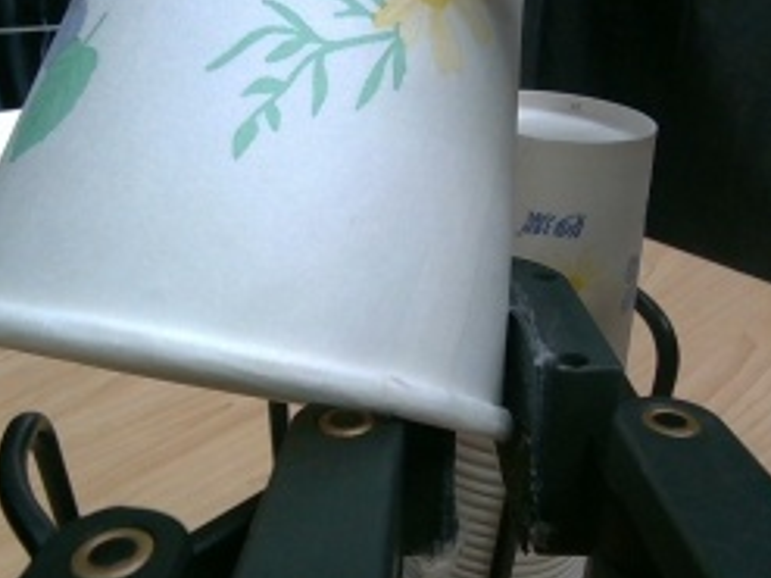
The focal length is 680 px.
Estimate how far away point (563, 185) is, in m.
0.161
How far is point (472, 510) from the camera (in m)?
0.200
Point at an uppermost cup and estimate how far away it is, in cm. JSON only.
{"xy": [241, 239], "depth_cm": 7.4}
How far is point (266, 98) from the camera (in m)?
0.078
